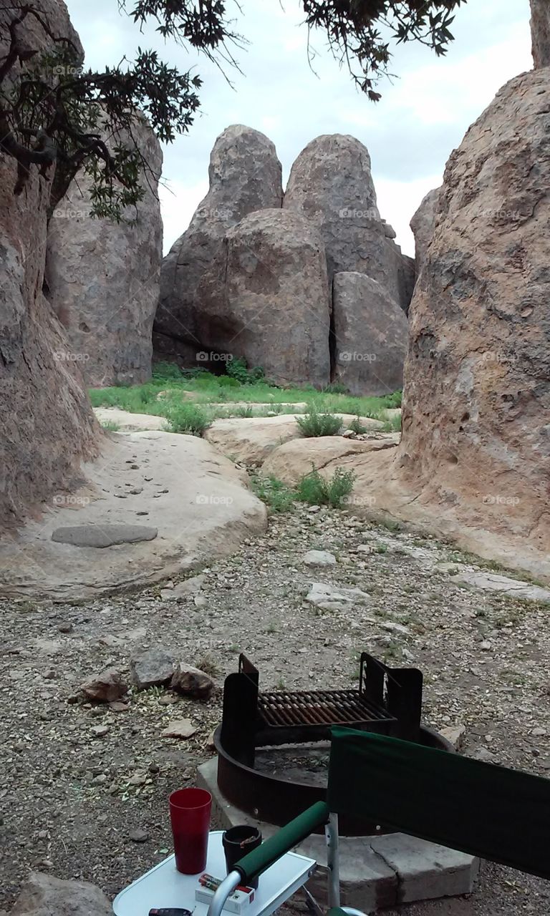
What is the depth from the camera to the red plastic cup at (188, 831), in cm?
204.5
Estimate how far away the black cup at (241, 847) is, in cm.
197.9
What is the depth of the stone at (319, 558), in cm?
638.7
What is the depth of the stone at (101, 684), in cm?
383.6
